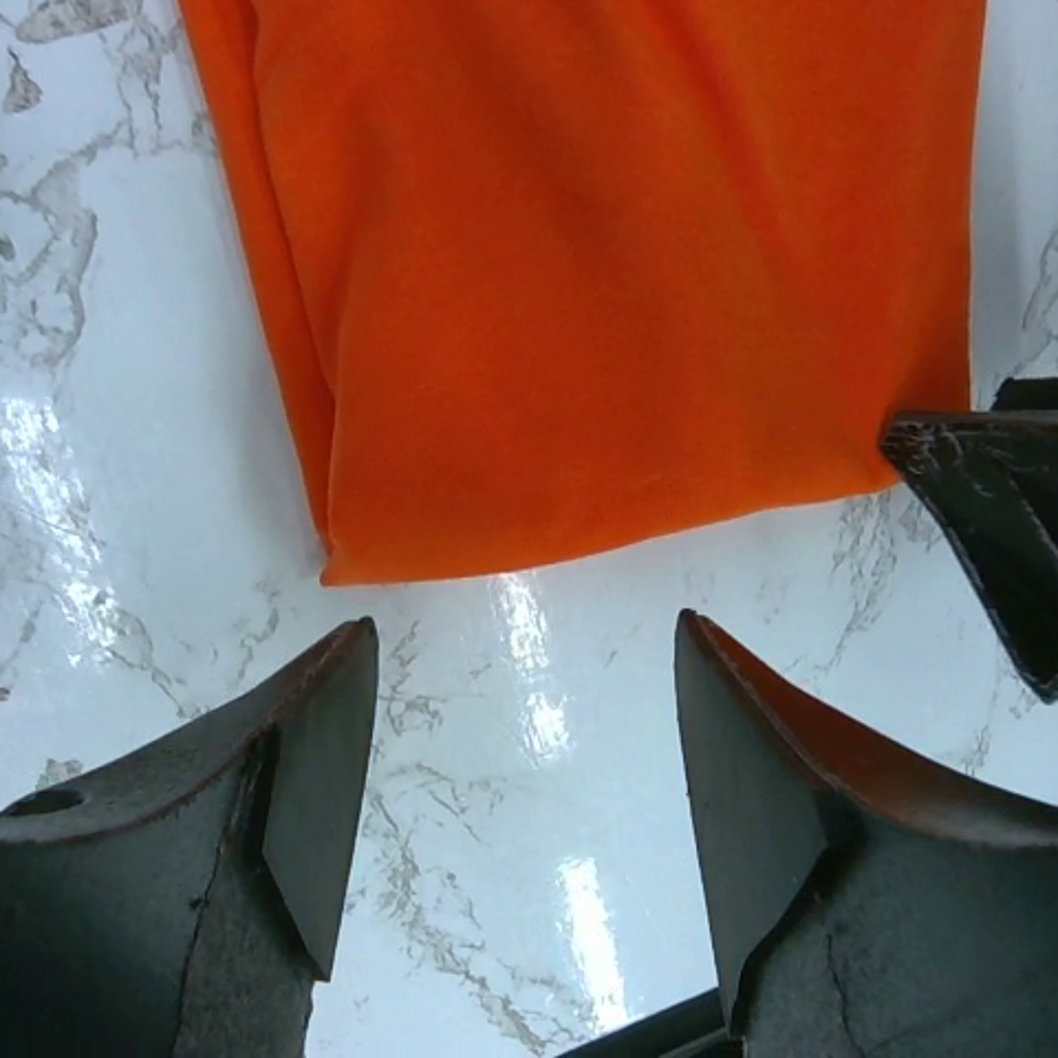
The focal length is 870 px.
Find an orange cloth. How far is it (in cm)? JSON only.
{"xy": [611, 270], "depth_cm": 19.5}
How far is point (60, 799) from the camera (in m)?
0.077
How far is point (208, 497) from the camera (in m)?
0.201
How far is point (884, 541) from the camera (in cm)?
26.4
